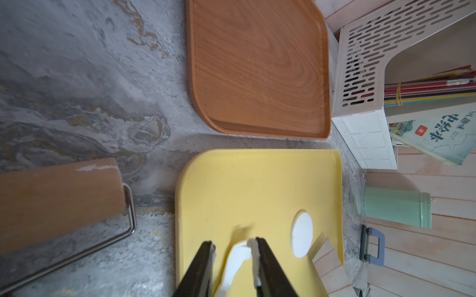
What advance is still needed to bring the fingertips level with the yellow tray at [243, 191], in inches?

3.1in

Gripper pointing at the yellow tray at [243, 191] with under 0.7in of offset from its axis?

No

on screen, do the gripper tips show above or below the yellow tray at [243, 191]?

Below

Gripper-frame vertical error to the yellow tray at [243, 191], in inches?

1.1in down

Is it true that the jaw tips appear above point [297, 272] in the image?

Yes

